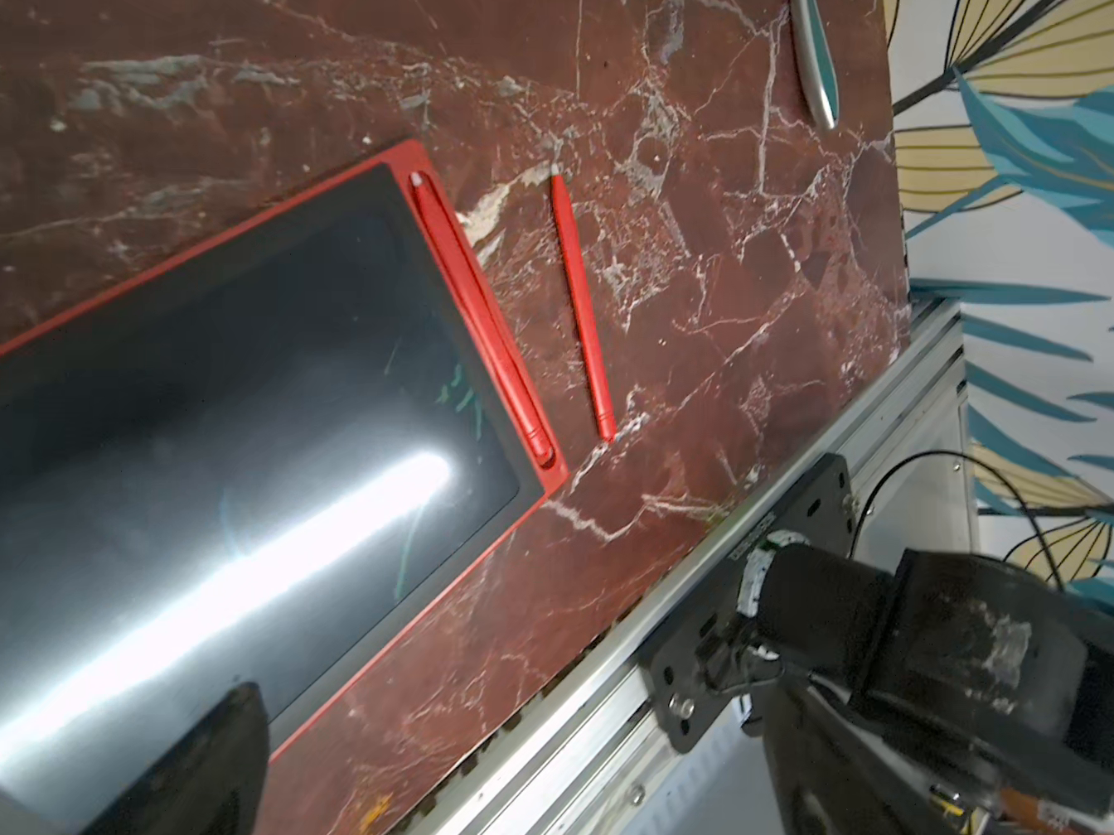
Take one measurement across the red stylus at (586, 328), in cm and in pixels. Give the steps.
True size ≈ 11.5 cm
Endpoints: (556, 174), (609, 441)
Size in the image = √((609 − 556)² + (441 − 174)²) = 272 px
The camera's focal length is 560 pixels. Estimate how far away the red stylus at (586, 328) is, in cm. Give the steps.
Distance = focal length × true size / size in the image = 560 × 11.5 / 272 = 23.7 cm
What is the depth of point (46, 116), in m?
0.14
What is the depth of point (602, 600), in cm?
27.5
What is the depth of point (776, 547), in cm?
32.6
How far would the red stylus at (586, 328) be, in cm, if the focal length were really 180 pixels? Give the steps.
Distance = focal length × true size / size in the image = 180 × 11.5 / 272 = 7.6 cm
